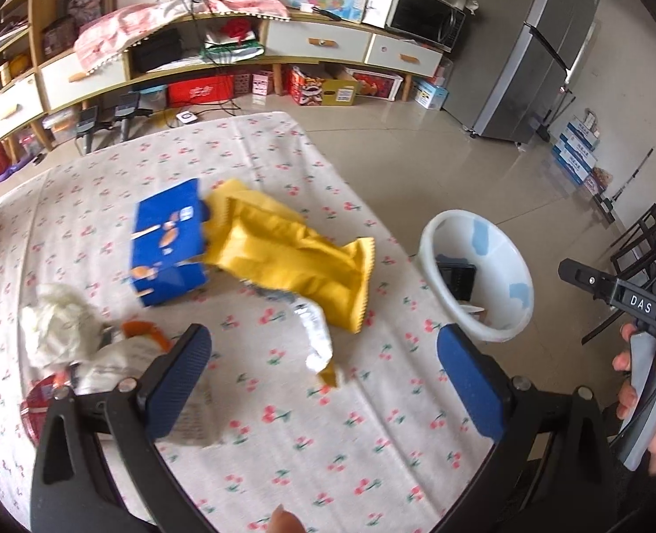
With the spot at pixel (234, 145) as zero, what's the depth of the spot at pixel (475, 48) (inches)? 26.4 inches
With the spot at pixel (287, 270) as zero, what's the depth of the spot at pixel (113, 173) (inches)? 2.1 inches
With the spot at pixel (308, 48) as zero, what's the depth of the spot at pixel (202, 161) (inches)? -22.4 inches
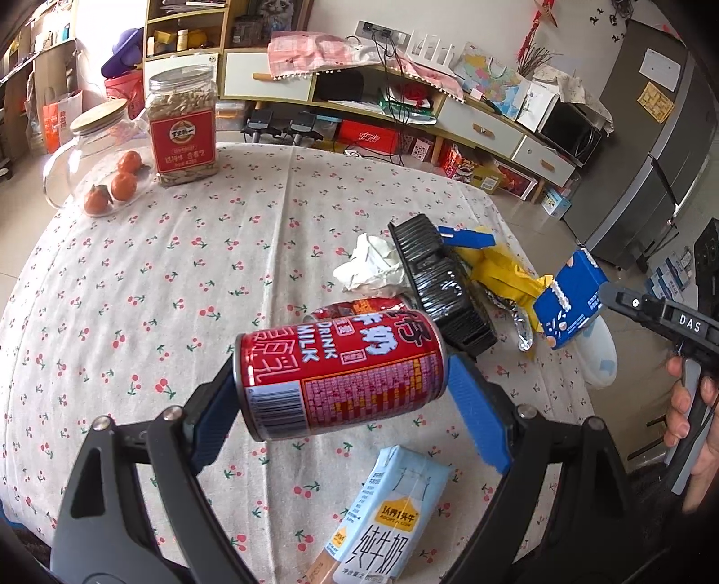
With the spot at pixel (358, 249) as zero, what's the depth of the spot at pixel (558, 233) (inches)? 41.6 inches
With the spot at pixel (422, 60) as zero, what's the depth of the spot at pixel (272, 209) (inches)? -24.2 inches
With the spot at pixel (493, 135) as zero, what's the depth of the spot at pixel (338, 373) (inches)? -38.0 inches
